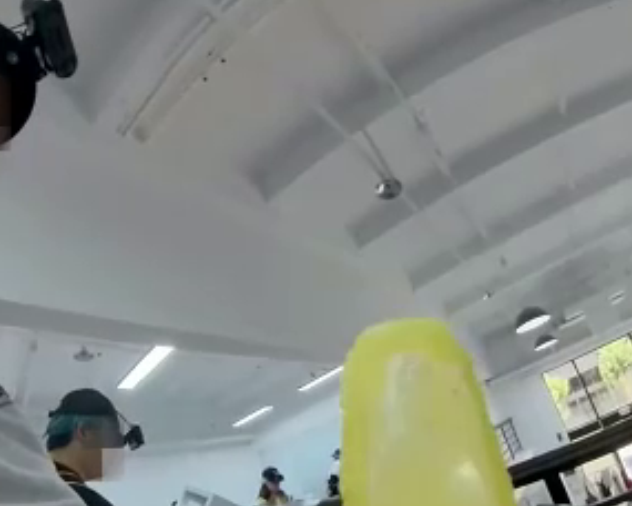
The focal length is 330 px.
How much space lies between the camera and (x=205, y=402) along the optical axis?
20.690ft

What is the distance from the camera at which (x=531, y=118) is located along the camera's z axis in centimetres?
301.0

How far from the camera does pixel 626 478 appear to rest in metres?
4.022

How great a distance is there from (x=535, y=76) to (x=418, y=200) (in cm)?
174.2

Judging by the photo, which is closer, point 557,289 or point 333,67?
point 333,67

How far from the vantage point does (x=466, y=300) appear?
5.602 meters

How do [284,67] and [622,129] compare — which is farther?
[622,129]

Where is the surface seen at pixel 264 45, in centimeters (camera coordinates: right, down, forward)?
(-38.5, -130.8, 217.5)

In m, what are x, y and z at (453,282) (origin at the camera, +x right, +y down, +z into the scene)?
(2.172, 0.432, 5.114)

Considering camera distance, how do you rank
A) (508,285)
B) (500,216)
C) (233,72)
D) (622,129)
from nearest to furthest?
(233,72), (622,129), (500,216), (508,285)

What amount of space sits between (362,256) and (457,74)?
8.123 feet

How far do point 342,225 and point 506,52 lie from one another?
7.686 ft

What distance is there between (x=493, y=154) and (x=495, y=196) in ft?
2.656

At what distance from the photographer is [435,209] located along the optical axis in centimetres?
389.2

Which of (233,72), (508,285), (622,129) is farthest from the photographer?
(508,285)

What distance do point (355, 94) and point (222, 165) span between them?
1.150 metres

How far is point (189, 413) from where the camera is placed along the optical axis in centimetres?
617.0

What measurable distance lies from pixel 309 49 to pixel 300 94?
29.4 cm

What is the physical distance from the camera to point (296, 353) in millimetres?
2657

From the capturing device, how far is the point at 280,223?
3.409 meters

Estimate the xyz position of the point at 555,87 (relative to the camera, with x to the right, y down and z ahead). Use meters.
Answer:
(2.135, -1.778, 2.691)

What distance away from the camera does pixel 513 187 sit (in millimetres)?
3805

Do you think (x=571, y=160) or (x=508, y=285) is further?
(x=508, y=285)
